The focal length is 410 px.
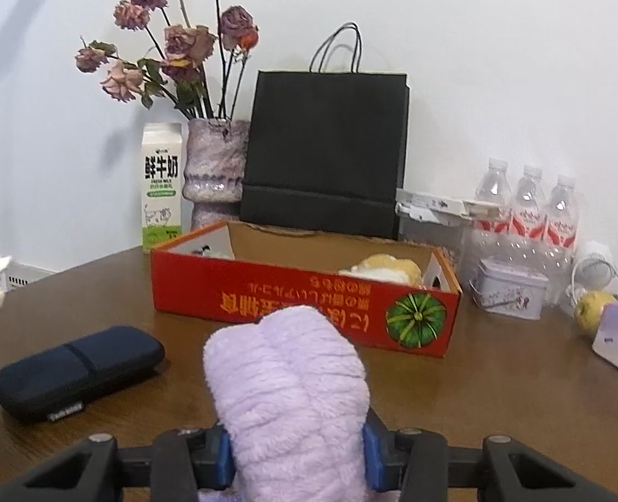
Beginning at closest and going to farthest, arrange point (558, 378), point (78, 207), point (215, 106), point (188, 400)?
point (188, 400)
point (558, 378)
point (215, 106)
point (78, 207)

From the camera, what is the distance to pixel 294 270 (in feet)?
1.294

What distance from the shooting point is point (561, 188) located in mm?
584

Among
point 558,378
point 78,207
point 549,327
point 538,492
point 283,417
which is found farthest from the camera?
point 78,207

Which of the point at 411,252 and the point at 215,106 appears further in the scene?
the point at 215,106

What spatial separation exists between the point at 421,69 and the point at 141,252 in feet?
1.948

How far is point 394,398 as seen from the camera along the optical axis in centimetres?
30.9

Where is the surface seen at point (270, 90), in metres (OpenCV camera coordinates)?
(-0.061, -0.267, 0.637)

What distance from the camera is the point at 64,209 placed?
0.982m

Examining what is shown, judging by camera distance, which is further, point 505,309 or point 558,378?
point 505,309

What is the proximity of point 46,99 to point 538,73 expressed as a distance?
1.195 m

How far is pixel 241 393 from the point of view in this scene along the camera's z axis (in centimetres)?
10.9

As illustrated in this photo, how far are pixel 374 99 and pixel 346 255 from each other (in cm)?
24.1

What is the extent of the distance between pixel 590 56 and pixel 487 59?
20.0cm

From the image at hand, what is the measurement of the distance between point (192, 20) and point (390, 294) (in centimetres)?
74.6

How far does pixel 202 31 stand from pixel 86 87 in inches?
20.80

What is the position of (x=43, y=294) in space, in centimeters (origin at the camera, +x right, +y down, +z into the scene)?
(-35.4, 4.6, 46.2)

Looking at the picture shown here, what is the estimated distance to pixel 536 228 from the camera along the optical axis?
1.930ft

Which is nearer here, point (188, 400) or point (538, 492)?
point (538, 492)

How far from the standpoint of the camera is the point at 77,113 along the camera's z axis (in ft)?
2.991

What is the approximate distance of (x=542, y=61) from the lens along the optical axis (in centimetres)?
57.6

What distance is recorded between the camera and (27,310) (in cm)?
41.0

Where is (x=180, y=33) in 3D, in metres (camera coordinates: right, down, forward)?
(-0.191, -0.341, 0.545)
